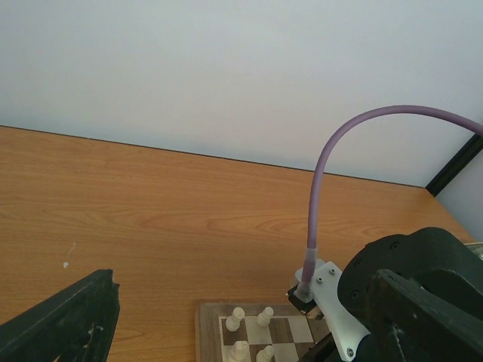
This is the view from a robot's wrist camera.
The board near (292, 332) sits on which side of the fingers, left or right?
Hmm, right.
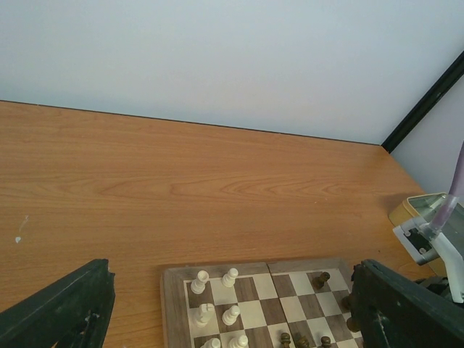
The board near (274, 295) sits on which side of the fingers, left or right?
Hmm, right.
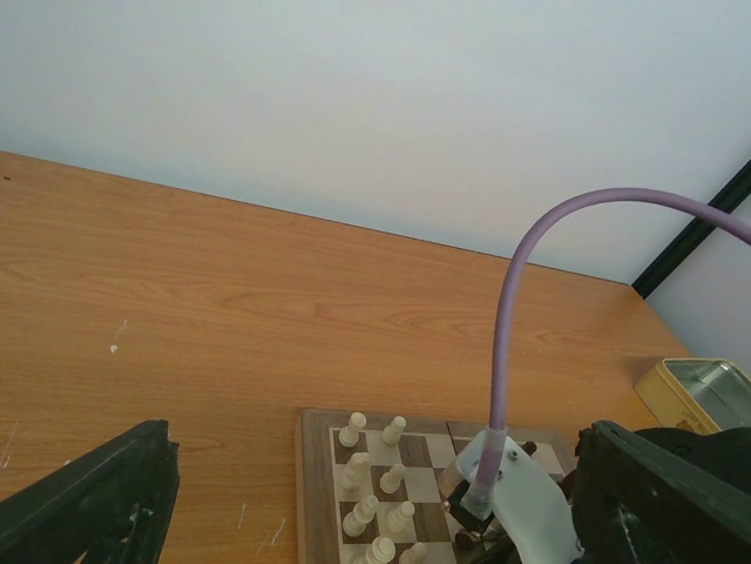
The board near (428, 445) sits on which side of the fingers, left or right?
Hmm, right.
